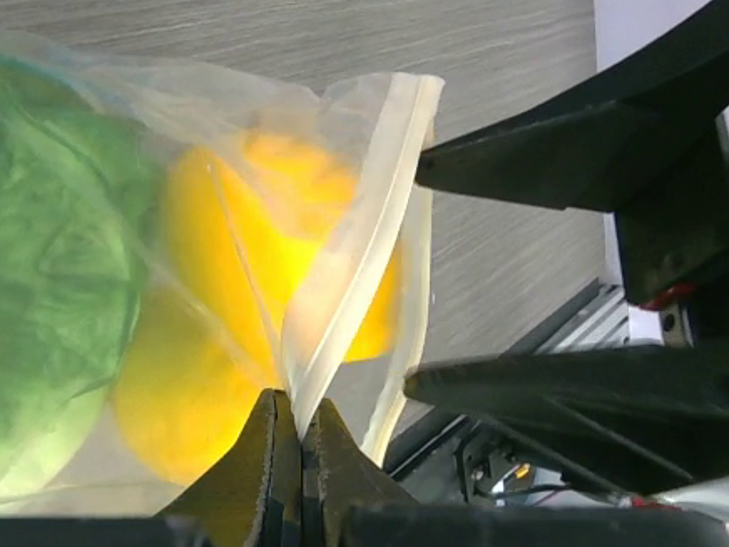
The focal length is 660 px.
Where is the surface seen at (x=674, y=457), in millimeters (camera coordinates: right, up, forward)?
(82, -49, 176)

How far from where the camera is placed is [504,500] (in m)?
0.67

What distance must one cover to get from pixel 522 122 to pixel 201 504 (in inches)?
6.30

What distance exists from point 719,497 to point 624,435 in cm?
41.4

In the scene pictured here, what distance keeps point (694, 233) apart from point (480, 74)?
0.43m

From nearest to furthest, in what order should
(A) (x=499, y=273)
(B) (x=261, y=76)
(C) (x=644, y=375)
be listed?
(C) (x=644, y=375) → (B) (x=261, y=76) → (A) (x=499, y=273)

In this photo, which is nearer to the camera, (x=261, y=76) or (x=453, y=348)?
(x=261, y=76)

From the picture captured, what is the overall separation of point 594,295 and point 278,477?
806 millimetres

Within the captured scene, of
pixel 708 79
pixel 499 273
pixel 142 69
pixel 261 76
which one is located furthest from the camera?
pixel 499 273

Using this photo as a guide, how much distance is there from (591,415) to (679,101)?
3.60 inches

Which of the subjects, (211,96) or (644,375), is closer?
(644,375)

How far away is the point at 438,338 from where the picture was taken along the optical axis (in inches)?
22.92

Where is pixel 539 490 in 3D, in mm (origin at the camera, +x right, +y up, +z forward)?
(190, -237, 715)

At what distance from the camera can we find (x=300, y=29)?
43.7 centimetres

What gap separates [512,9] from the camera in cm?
63.0

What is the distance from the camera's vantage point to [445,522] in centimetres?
3.4

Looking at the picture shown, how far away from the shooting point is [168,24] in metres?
0.36

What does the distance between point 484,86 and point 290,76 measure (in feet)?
0.77

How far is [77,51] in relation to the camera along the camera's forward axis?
32.3 cm

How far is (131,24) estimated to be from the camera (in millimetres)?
347

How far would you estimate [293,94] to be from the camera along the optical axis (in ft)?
1.39

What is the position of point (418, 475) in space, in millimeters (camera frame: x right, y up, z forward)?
(48, -179, 573)

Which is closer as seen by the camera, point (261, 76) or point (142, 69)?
point (142, 69)
